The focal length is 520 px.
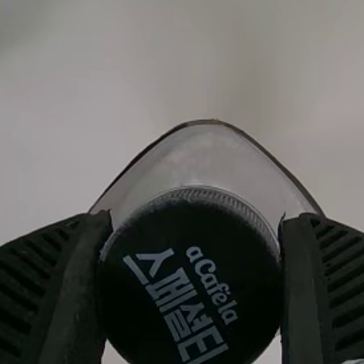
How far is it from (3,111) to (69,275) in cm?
26.5

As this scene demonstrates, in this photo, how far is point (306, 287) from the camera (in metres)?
0.088

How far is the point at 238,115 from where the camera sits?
32.2 cm

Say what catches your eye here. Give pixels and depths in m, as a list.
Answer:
- dark cap (194, 287): 0.102 m

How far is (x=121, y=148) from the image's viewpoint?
0.329 metres

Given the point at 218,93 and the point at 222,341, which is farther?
the point at 218,93

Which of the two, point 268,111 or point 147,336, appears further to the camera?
point 268,111

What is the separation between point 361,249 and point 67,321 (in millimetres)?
55

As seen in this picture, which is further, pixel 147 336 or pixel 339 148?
pixel 339 148

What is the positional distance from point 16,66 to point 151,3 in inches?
3.69

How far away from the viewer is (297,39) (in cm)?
32.2

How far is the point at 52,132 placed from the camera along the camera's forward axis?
334mm

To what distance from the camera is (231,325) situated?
0.336ft

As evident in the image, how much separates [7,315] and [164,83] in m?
0.257

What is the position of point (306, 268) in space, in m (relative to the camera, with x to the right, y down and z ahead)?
(0.023, 0.016, 0.093)

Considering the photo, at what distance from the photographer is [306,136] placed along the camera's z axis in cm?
31.7

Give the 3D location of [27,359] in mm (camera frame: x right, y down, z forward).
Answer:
(-22, 25, 77)

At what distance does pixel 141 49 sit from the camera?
332mm
